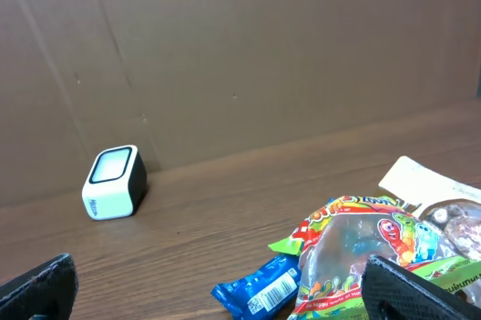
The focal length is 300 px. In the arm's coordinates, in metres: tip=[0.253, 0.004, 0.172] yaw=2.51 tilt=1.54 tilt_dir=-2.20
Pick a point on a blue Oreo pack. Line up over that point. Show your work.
Blue Oreo pack: at (253, 296)
Where the gripper would land: below the picture
Offset right in the picture: about -0.006 m
Offset up in the picture: about 0.110 m
Picture right, in the arm's axes = (cos(yaw), sin(yaw)) = (cos(2.51), sin(2.51)) = (-0.807, 0.590)
Picture up, in the arm's axes = (-sin(yaw), cos(yaw)) = (-0.590, -0.807)
Move = offset right * picture right + offset up * picture up = -0.006 * (-0.807, 0.590) + 0.110 * (-0.590, -0.807) = (-0.060, -0.092) m
Goal = tip + move = (0.253, 0.004) + (-0.060, -0.092) = (0.193, -0.088) m
Distance to move = sqrt((-0.060)^2 + (-0.092)^2) = 0.110 m
Lined up before moving (within 0.02 m)? 0.110 >= 0.02, so no
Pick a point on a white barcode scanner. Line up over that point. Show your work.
White barcode scanner: at (116, 183)
Where the gripper would land: below the picture
Offset right in the picture: about -0.212 m
Offset up in the picture: about 0.362 m
Picture right, in the arm's axes = (cos(yaw), sin(yaw)) = (cos(2.51), sin(2.51)) = (-0.807, 0.590)
Picture up, in the arm's axes = (-sin(yaw), cos(yaw)) = (-0.590, -0.807)
Move = offset right * picture right + offset up * picture up = -0.212 * (-0.807, 0.590) + 0.362 * (-0.590, -0.807) = (-0.042, -0.417) m
Goal = tip + move = (0.253, 0.004) + (-0.042, -0.417) = (0.211, -0.413) m
Distance to move = sqrt((-0.042)^2 + (-0.417)^2) = 0.419 m
Lined up before moving (within 0.02 m)? 0.419 >= 0.02, so no
